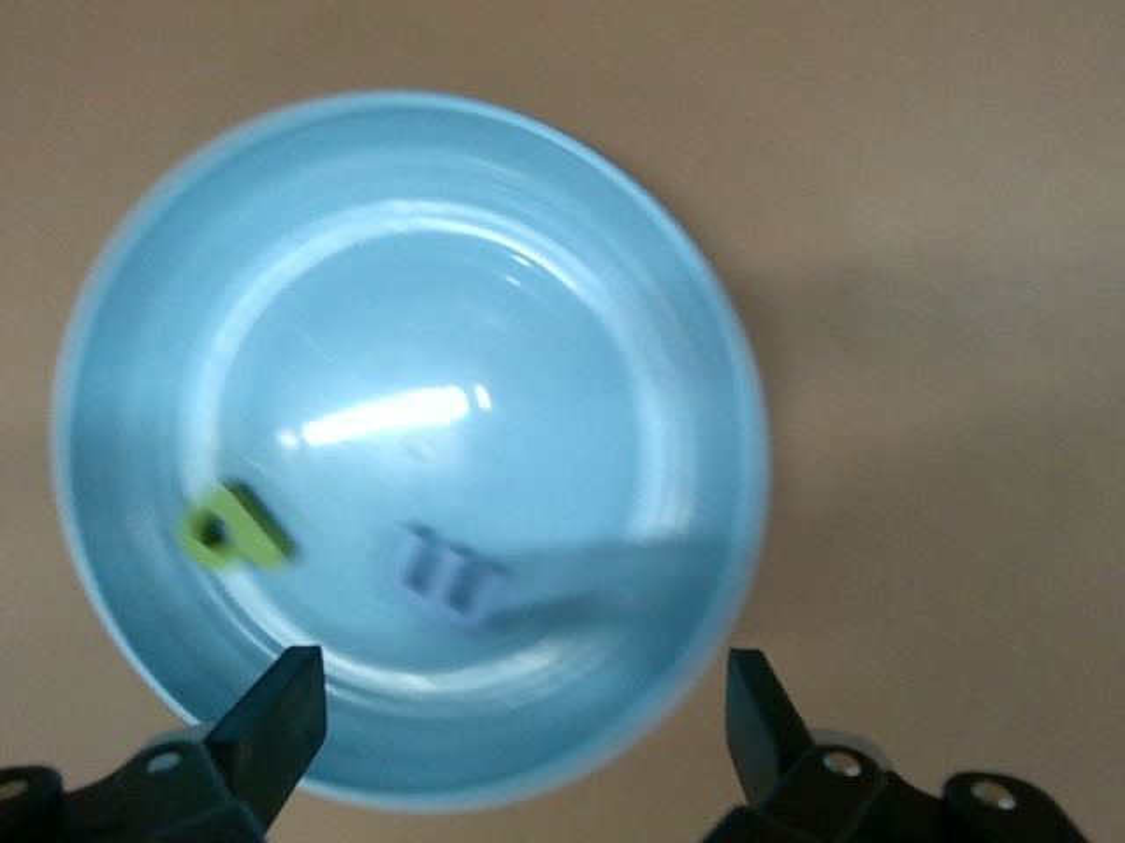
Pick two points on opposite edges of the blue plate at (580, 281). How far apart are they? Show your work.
Physical size ≈ 20.2 cm
Opposite edges: (96, 268), (728, 628)
Size in the image = sqrt((728 - 96)^2 + (628 - 268)^2) = 727 px
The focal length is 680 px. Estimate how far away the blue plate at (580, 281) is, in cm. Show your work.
Depth = focal length * physical size / size in the image = 680 * 20.2 / 727 = 18.9 cm
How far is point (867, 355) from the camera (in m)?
0.202
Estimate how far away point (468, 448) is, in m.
0.208
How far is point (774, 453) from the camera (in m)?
0.206
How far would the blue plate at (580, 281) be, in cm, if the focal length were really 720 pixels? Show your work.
Depth = focal length * physical size / size in the image = 720 * 20.2 / 727 = 20.0 cm
